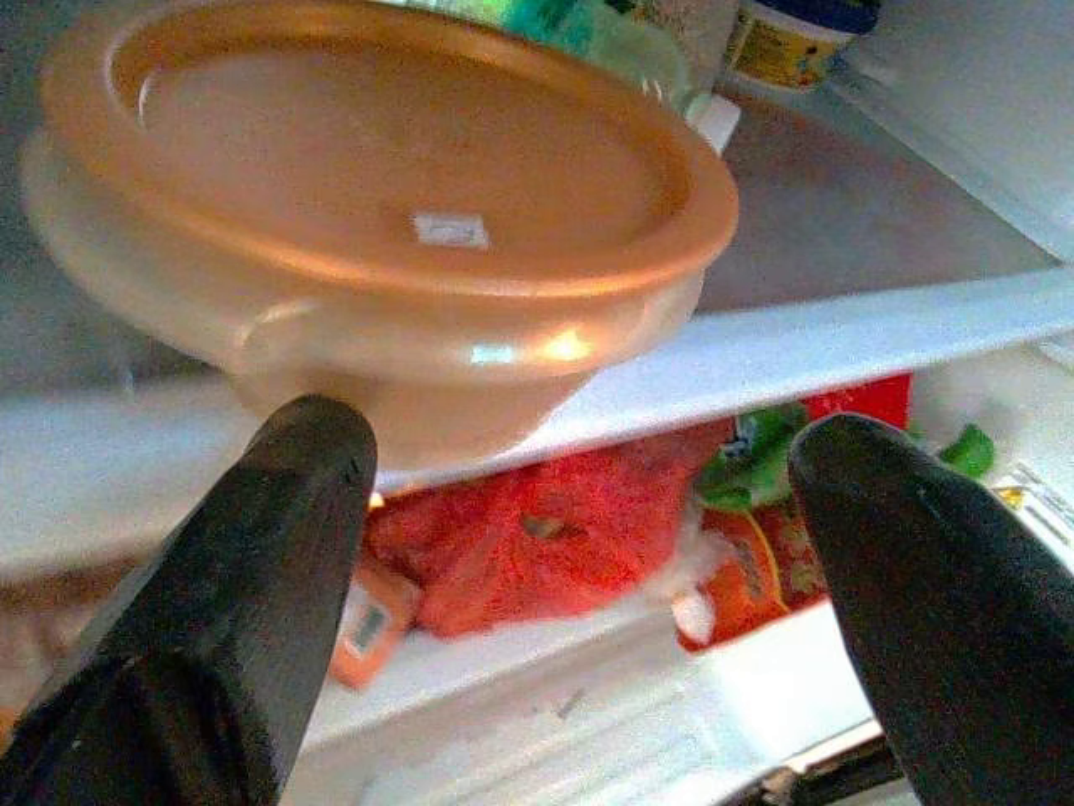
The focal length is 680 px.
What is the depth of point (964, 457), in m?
0.367
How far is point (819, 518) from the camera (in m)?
0.094
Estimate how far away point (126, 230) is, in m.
0.092
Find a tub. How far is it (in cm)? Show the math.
Position in the image: (388, 219)
Edge pixels: (42, 72), (656, 342)
Span in pixels = sqrt((656 - 42)**2 + (342 - 72)**2) = 671 px
Actual span ~ 10.6 cm
Depth = focal length * actual span / span in pixels = 680 * 10.6 / 671 = 10.7 cm
